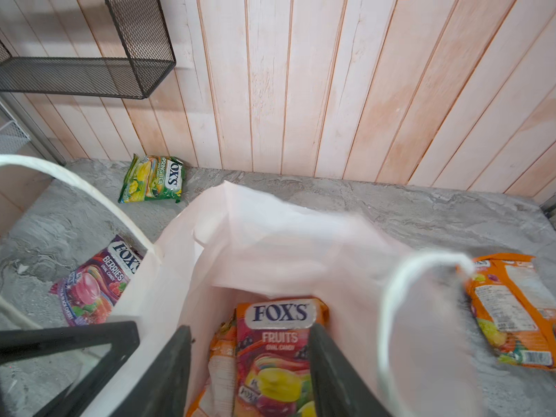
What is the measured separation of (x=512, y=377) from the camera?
36.3 cm

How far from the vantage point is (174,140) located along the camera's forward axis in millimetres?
525

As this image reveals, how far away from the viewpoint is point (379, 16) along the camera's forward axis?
348 mm

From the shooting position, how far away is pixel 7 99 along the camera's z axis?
449 millimetres

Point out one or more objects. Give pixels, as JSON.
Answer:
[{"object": "orange packet", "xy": [220, 360]}]

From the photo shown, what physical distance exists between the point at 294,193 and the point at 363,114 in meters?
0.196

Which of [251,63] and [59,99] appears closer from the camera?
[251,63]

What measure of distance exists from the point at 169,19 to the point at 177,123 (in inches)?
7.18

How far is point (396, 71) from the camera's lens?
0.399m

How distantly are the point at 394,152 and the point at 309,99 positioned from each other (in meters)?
0.206

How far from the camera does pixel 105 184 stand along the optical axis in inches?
21.02

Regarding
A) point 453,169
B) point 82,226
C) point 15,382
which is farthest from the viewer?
point 453,169

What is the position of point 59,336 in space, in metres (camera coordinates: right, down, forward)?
(-0.105, 0.058, 0.101)

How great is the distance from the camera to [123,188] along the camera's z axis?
1.632 ft

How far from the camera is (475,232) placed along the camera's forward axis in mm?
495

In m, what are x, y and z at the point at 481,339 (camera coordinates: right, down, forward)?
(0.295, 0.180, 0.388)

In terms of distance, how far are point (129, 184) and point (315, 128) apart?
0.430 metres

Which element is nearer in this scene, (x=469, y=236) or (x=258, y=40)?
(x=258, y=40)
